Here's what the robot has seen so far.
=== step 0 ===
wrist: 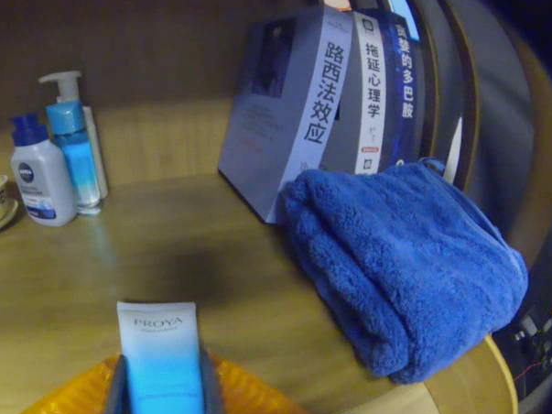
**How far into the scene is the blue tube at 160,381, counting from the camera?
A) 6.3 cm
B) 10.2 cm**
B)

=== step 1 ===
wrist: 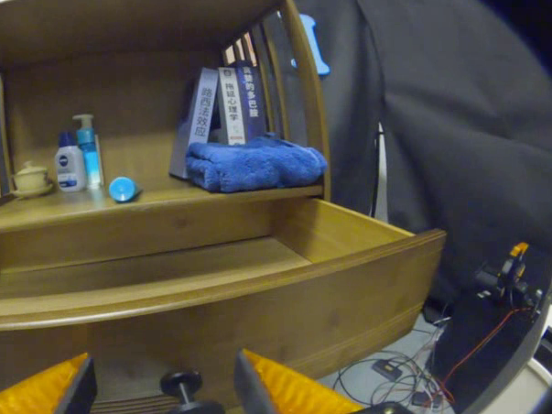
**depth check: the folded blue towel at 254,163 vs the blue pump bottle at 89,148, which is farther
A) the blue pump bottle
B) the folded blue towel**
A)

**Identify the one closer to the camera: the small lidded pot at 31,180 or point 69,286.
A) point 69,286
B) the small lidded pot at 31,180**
A)

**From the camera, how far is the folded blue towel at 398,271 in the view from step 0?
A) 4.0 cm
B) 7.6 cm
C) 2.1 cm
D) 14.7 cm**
D)

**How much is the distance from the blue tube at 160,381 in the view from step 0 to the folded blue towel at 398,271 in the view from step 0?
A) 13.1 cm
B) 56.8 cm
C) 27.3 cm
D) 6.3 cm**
A)

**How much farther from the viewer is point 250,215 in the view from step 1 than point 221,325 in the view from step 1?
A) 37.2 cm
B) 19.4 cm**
A)

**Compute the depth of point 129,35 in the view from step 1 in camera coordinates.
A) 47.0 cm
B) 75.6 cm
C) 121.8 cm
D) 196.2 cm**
A)

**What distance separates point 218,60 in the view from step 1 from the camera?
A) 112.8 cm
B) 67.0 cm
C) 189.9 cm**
B)

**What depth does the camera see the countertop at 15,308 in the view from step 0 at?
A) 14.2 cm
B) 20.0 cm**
A)

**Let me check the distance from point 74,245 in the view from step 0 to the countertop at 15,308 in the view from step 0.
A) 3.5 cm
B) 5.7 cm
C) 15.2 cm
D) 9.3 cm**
D)

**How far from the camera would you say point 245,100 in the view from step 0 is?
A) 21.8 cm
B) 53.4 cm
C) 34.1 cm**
C)

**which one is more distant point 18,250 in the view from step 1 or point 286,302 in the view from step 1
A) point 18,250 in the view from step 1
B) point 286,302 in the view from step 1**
A)

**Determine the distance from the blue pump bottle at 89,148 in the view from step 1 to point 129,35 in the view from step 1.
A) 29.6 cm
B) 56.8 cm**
A)

